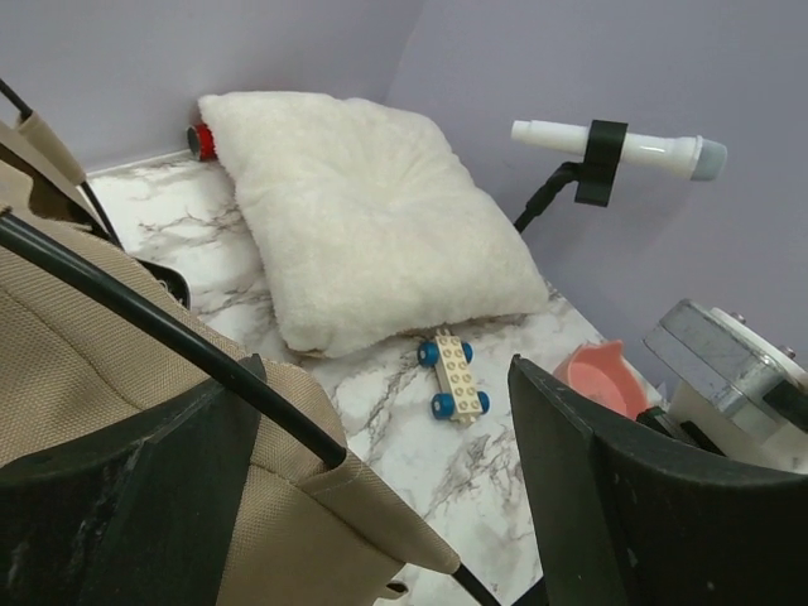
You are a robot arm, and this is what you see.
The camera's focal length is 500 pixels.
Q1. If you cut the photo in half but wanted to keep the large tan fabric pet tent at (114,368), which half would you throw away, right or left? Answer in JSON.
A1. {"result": "right"}

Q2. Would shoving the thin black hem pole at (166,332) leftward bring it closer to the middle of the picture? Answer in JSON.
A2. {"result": "no"}

